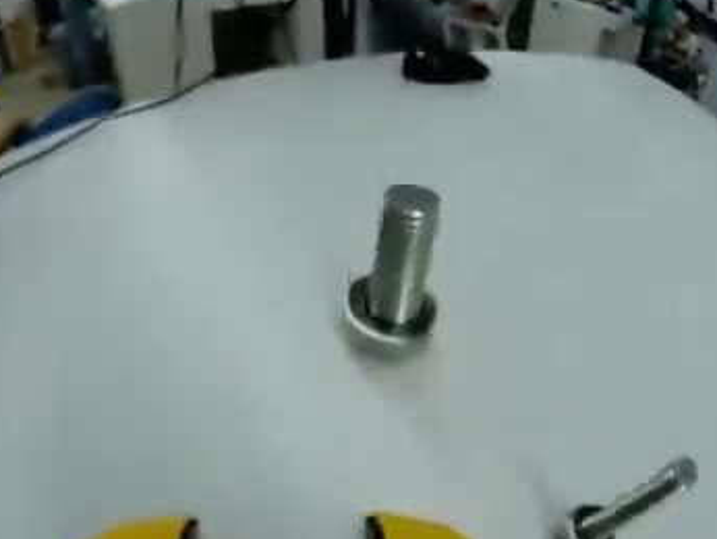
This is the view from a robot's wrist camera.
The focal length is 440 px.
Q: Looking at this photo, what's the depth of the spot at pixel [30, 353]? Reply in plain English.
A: That's 6.2 in.
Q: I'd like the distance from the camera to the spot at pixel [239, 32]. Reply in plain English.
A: Roughly 67.2 in.
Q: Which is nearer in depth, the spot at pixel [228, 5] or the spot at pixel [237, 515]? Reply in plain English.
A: the spot at pixel [237, 515]
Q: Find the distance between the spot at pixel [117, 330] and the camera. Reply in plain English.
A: The camera is 6.8 in from the spot at pixel [117, 330].
